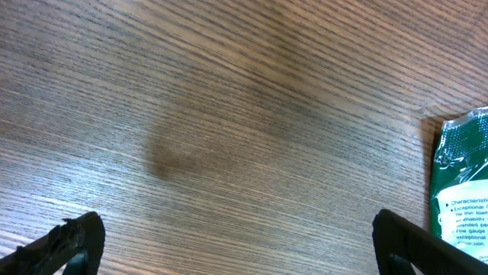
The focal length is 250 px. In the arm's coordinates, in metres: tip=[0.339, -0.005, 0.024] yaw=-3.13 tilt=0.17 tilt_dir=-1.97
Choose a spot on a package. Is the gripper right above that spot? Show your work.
Package: at (460, 170)
Where the gripper would land: (238, 181)
Offset right in the image ≈ 0.123 m
Offset up in the image ≈ 0.005 m
Image right, in the arm's axes = (cos(yaw), sin(yaw)) = (cos(-3.13), sin(-3.13)) = (-1.000, -0.012)
Image up, in the arm's axes = (-sin(yaw), cos(yaw)) = (0.012, -1.000)
Move = offset right · image right + offset up · image up = 0.123 · (-1.000, -0.012) + 0.005 · (0.012, -1.000) = (-0.123, -0.006) m
Target = tip + move = (0.339, -0.005) + (-0.123, -0.006) = (0.216, -0.011) m
Distance to move = √((-0.123)² + (-0.006)²) = 0.123 m
Lined up (within 0.02 m)? 0.123 ≥ 0.02, so no
